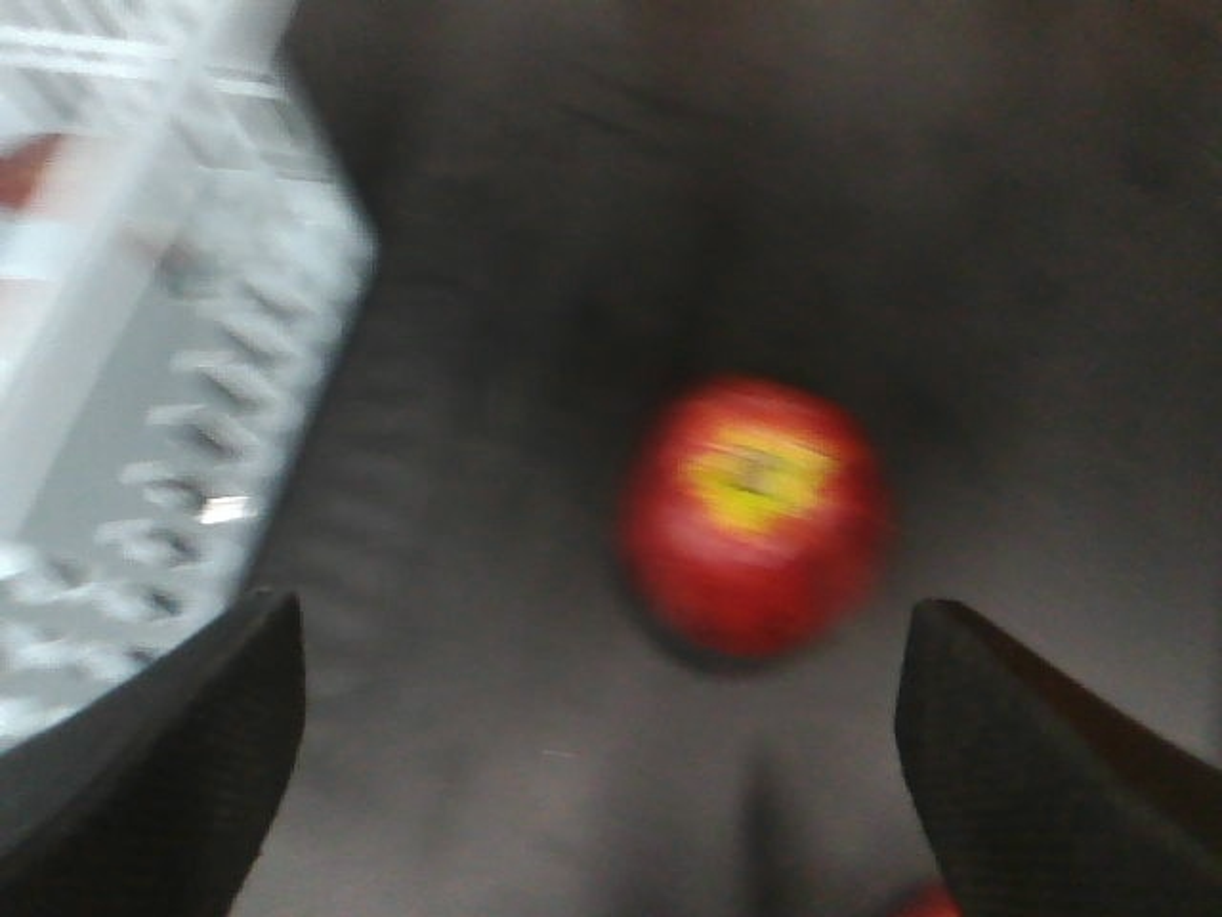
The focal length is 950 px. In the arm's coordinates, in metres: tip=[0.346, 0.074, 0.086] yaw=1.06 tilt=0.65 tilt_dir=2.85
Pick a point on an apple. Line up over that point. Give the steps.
Apple: pixel (757, 516)
Spot straight below the gripper: (698, 677)
Offset right in the image: about 0.019 m
Offset up in the image: about 0.038 m
Image right, in the arm's axes = (cos(yaw), sin(yaw)) = (cos(1.06), sin(1.06)) = (0.489, 0.872)
Image up, in the arm's axes = (-sin(yaw), cos(yaw)) = (-0.872, 0.489)
Move = offset right * image right + offset up * image up = 0.019 * (0.489, 0.872) + 0.038 * (-0.872, 0.489) = (-0.024, 0.035) m
Goal = tip + move = (0.346, 0.074) + (-0.024, 0.035) = (0.322, 0.109) m
Distance to move = sqrt((-0.024)^2 + 0.035^2) = 0.042 m
Already lined up (within 0.02 m)? 0.042 >= 0.02, so no
